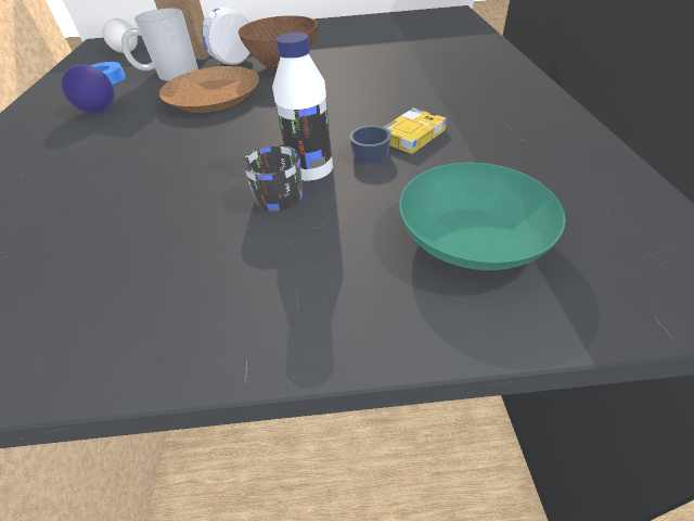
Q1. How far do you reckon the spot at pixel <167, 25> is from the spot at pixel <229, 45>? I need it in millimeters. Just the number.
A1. 101

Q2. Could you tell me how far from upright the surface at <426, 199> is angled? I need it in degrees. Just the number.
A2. 48

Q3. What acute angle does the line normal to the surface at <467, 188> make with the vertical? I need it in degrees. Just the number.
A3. 42

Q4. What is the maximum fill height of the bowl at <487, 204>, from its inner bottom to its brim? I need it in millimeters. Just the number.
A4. 33

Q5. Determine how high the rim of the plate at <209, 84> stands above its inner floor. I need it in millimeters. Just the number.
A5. 15

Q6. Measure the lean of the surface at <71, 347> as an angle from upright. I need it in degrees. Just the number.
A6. 90

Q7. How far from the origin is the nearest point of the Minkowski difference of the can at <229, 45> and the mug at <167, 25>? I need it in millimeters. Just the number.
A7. 20

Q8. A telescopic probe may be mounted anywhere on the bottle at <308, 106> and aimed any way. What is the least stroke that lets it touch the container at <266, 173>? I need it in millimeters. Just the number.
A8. 7

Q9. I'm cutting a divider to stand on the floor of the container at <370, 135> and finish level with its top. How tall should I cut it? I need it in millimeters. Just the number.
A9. 21

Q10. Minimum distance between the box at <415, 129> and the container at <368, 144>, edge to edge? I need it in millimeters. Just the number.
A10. 5

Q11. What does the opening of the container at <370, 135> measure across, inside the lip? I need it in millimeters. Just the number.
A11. 41

